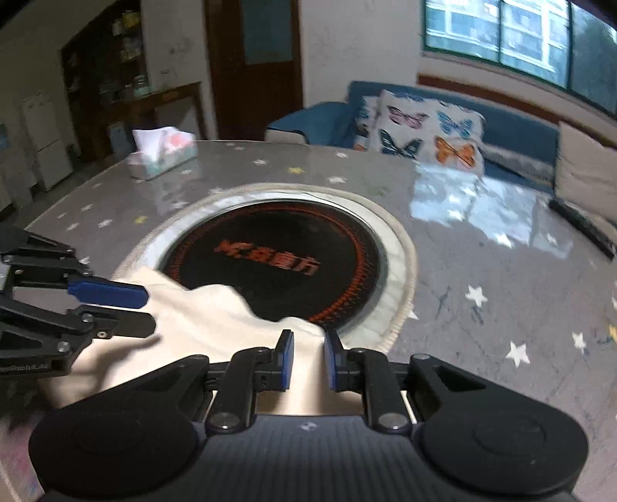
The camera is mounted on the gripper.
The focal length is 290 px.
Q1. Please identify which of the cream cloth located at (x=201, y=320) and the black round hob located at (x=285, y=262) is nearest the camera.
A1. The cream cloth.

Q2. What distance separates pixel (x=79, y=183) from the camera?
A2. 262.7 centimeters.

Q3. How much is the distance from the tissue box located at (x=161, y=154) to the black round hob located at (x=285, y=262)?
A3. 38.1 centimeters.

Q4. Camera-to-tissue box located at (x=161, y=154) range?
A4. 46.3 centimeters.

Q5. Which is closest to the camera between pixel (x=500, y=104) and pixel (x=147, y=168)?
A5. Pixel (x=147, y=168).

